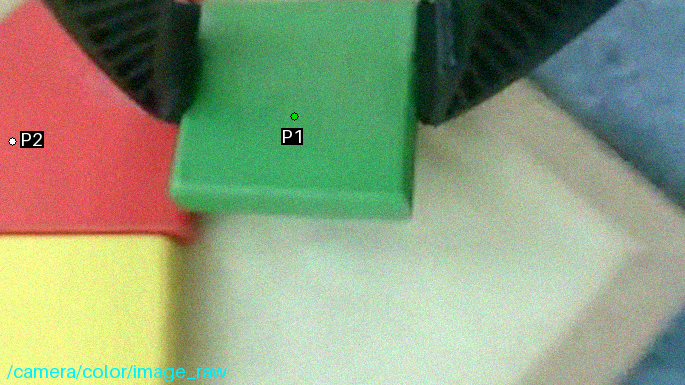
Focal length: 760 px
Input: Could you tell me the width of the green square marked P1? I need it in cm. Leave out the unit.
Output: 3.3
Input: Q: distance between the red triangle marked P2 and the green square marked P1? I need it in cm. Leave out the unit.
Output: 4.7
